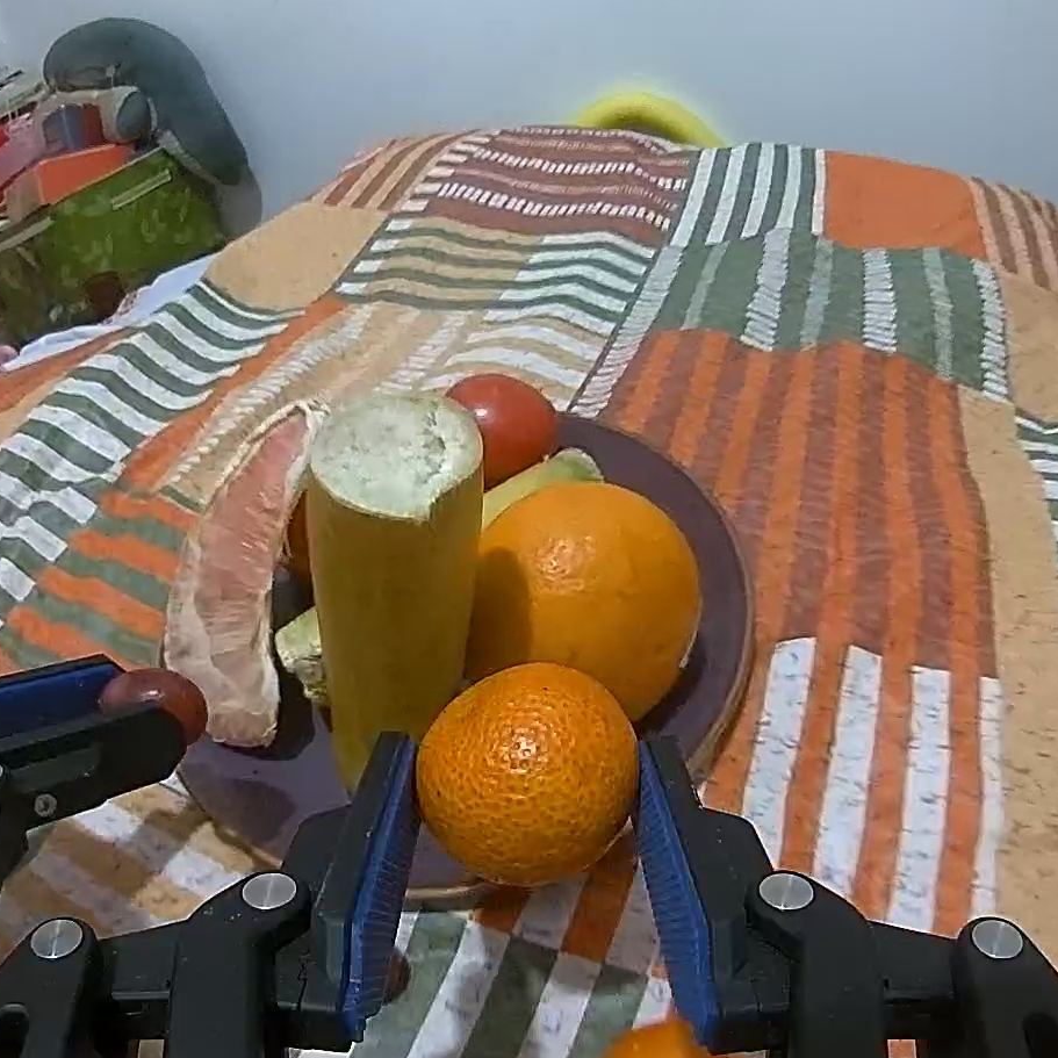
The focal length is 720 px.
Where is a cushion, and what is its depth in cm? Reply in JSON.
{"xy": [173, 88], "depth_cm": 113.4}
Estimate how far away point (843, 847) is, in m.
0.172
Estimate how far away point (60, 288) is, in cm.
120.9
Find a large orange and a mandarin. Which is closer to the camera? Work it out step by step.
Large orange: at (594, 592), depth ~ 16.2 cm
Mandarin: at (530, 772), depth ~ 10.2 cm
Depths: 10.2 < 16.2
Closer: mandarin
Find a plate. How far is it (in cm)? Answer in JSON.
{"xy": [727, 627], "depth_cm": 20.3}
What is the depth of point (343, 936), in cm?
6.9
